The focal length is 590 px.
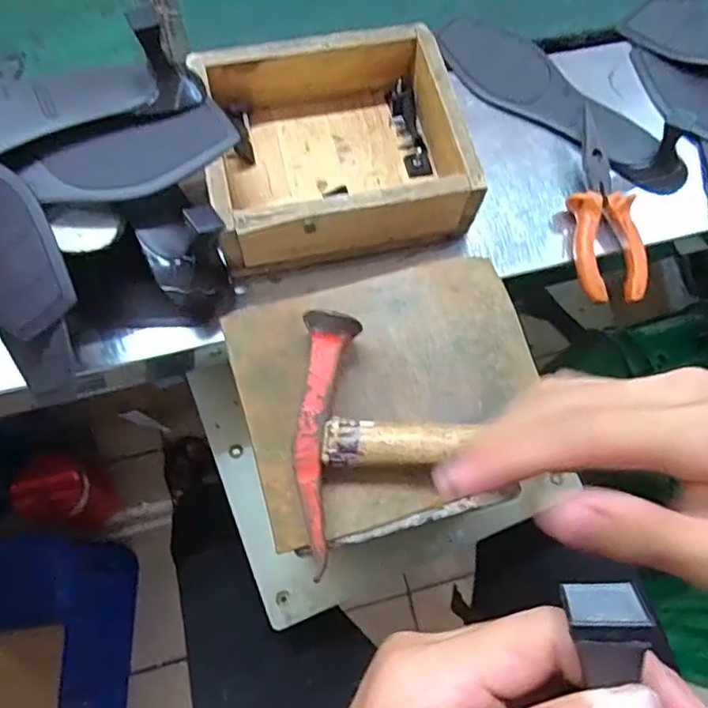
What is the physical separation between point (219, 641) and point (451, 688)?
1.513 feet

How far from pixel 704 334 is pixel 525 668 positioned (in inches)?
23.51

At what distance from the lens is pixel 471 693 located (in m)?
0.154

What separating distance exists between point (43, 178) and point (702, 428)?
369mm

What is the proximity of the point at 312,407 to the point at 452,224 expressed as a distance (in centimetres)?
18.0

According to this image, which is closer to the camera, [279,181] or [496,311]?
[496,311]

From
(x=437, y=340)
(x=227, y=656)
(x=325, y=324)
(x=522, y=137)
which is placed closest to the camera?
(x=325, y=324)

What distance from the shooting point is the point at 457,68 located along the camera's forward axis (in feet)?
1.621

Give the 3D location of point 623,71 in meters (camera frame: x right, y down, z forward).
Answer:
(0.235, -0.247, 0.512)

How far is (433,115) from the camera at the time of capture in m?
0.426

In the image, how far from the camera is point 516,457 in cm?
19.4

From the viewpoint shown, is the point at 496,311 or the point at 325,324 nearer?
the point at 325,324

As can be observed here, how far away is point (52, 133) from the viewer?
36.3 centimetres

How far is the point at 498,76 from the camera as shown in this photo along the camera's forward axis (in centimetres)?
49.9

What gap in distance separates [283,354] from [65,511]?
768 millimetres

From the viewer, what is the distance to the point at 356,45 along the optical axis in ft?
1.417

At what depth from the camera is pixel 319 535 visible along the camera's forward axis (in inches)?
12.35

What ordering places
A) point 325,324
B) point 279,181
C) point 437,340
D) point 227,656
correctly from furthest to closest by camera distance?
1. point 227,656
2. point 279,181
3. point 437,340
4. point 325,324

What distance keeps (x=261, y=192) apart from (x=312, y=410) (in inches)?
7.34

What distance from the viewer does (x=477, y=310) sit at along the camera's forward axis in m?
0.385

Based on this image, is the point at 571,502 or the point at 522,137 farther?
the point at 522,137

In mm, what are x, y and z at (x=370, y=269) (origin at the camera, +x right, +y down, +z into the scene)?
(12, -64, 445)

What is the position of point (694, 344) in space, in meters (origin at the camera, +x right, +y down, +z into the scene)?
(0.372, -0.011, 0.642)
